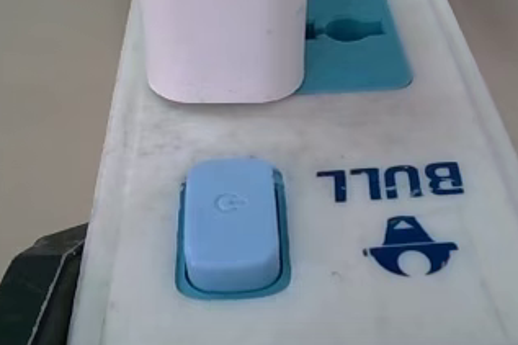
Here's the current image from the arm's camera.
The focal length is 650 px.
Input: Moving the center of a region of interest from the power strip at (420, 319) over to the pale blue switch at (232, 239), is the horizontal move to the right or left? Return JSON.
Output: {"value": "left"}
Input: A cursor meant for the pale blue switch at (232, 239) was placed on the power strip at (420, 319) by mistake. Which direction, as seen in this photo, corrects it: right or left? Return JSON.
Output: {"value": "left"}
